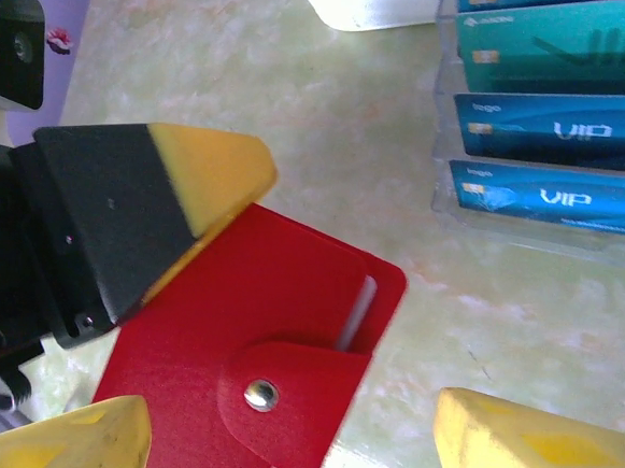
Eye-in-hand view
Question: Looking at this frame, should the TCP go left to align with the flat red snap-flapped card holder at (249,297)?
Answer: Yes

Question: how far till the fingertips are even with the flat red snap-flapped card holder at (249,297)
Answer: Approximately 5.2cm

